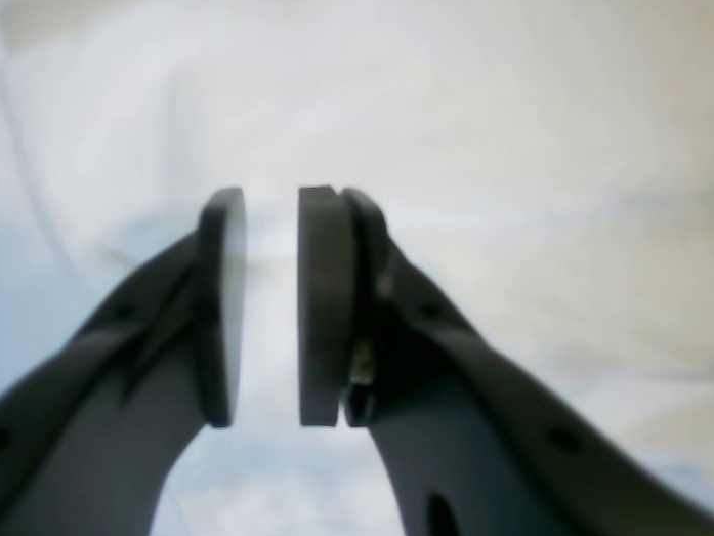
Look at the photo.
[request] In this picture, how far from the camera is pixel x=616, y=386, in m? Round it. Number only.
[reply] 0.17
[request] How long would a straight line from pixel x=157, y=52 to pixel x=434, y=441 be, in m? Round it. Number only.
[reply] 0.12
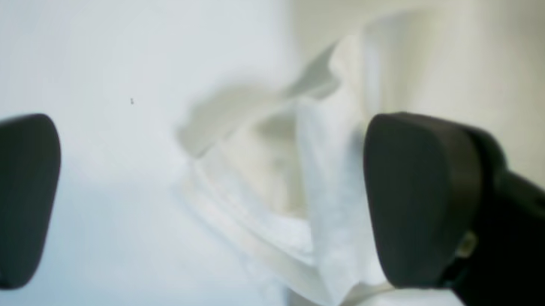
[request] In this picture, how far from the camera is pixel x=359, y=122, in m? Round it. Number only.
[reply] 0.16
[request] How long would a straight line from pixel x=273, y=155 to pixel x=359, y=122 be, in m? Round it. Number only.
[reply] 0.04
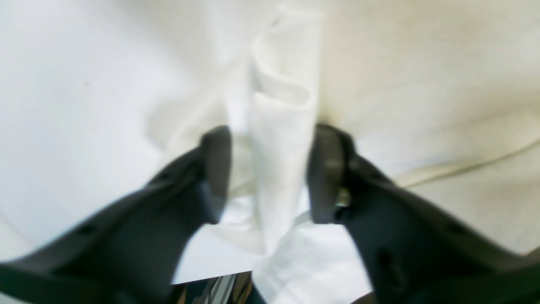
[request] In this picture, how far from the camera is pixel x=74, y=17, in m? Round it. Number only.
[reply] 0.11
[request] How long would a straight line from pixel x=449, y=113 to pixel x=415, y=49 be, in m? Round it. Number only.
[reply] 0.03
